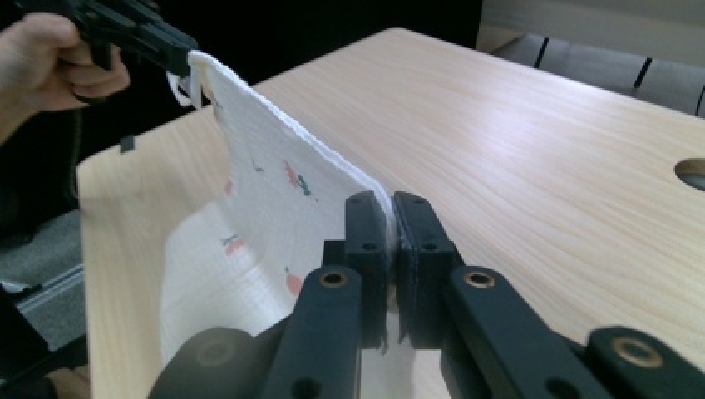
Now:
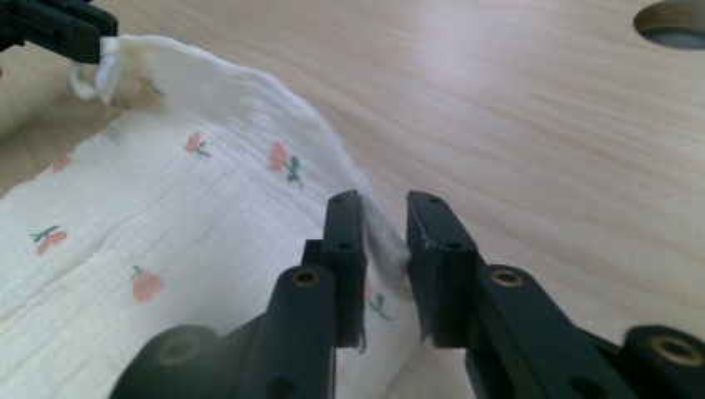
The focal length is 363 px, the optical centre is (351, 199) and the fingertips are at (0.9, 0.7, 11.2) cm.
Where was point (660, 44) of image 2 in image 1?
[691, 185]
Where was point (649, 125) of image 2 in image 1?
[679, 234]
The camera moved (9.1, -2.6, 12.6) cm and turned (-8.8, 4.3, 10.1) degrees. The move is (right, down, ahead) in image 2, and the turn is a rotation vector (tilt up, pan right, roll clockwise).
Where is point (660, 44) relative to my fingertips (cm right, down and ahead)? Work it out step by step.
Match in image 1: (691, 185)
Lens distortion: small
With the camera's turn undone = (691, 185) rotated by (8.8, -4.3, -10.1) degrees = (640, 76)
Parallax in y = 76 - 44 = 32 px
Pixels from centre = 76 - 199 = -123 px
Depth = (focal length × move down - pixels from centre × move ahead) / parallax = (363 × (-2.6) - (-123) × 12.6) / 32 = (-943.8 - (-1549.8)) / 32 = 606 / 32 = 18.9 cm
Right of the camera ≈ 16.3 cm
Down from the camera ≈ -8.2 cm
From the fingertips = (right, down, depth) - fingertips = (16.3, -8.2, 18.9) - (0.9, 0.7, 11.2) = (15.4, -8.9, 7.7) cm
Between the fingers? no
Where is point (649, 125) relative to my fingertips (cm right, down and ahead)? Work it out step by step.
Match in image 1: (679, 234)
Lens distortion: small, but the parallax is too slight for a reliable depth
Estimated depth ≈ 16.6 cm
Right of the camera ≈ 13.8 cm
Down from the camera ≈ -3.4 cm
From the fingertips = (right, down, depth) - fingertips = (13.8, -3.4, 16.6) - (0.9, 0.7, 11.2) = (12.9, -4.1, 5.4) cm
Between the fingers? no
